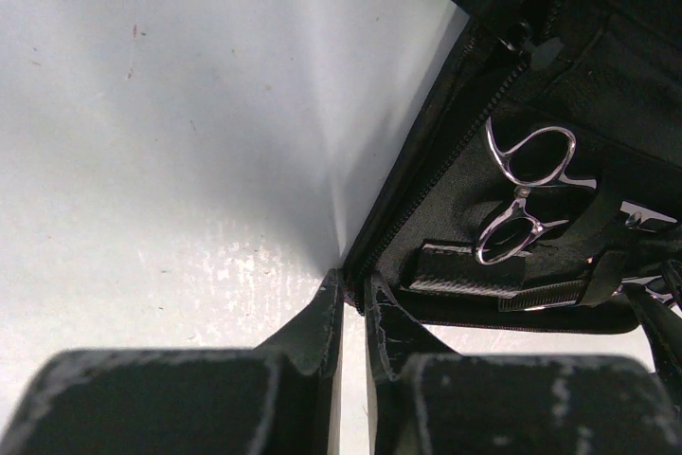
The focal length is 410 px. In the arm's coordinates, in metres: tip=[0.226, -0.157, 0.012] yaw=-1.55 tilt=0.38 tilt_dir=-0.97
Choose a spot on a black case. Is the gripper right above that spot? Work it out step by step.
Black case: at (647, 82)
Going straight down, the gripper lands at: (353, 271)
Gap right in the picture ≈ 0.095 m
Gap up in the picture ≈ 0.063 m
Picture right, in the arm's axes = (cos(yaw), sin(yaw)) = (cos(-1.55), sin(-1.55)) = (0.021, -1.000)
Picture up, in the arm's axes = (-sin(yaw), cos(yaw)) = (1.000, 0.021)
Move = gap right × picture right + gap up × picture up = 0.095 × (0.021, -1.000) + 0.063 × (1.000, 0.021) = (0.065, -0.094) m
Target = tip + move = (0.226, -0.157) + (0.065, -0.094) = (0.291, -0.251) m
Distance to move = √(0.065² + (-0.094)²) = 0.114 m
Lined up (within 0.02 m)? 0.114 ≥ 0.02, so no
